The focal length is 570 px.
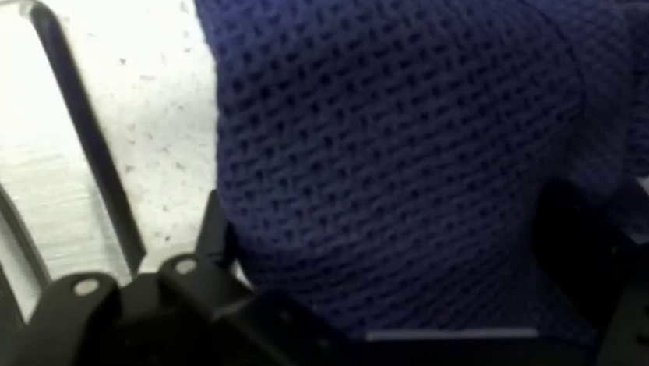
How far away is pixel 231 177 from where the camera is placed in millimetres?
124

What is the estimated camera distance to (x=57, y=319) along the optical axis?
9.6 cm

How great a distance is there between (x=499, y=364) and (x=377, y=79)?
5.6cm

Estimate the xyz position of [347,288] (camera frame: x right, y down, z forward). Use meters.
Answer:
(0.005, 0.023, 0.127)

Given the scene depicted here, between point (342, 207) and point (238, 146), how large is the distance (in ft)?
0.084

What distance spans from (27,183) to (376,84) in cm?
11.7

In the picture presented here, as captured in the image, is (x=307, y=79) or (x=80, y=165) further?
(x=80, y=165)

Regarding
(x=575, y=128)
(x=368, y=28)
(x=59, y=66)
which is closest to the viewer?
(x=368, y=28)

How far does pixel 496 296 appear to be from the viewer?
5.34 inches

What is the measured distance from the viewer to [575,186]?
0.146 metres

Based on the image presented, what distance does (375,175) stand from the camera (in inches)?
4.72

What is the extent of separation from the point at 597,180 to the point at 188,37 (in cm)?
11.5

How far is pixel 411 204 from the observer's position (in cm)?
12.2

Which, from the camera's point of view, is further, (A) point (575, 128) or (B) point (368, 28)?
(A) point (575, 128)

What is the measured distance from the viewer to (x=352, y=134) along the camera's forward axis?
11.8cm

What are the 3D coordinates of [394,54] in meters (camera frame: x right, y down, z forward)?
(0.014, -0.026, 0.115)

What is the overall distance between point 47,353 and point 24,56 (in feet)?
0.334

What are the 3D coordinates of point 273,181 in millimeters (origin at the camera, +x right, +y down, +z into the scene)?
(-11, 0, 121)

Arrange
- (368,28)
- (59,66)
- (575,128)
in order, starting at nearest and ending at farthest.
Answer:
(368,28)
(575,128)
(59,66)

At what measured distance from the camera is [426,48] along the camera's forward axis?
116mm

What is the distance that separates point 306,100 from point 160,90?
67 mm

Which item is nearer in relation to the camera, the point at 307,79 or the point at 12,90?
the point at 307,79

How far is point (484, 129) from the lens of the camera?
0.400 ft
